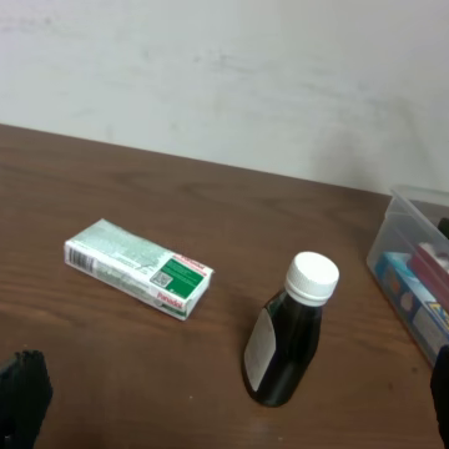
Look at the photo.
Fingers closer to the box at (151, 273) or the white cap at (312, 276)?
white cap
Determine if the end effector, advanced 9 centimetres along its pointing direction, would still be short of the bottle at (284, 337).
Yep.
how far left-right is the bottle at (284, 337) relative to the hand
[centimeters] Positive means right.
3.5
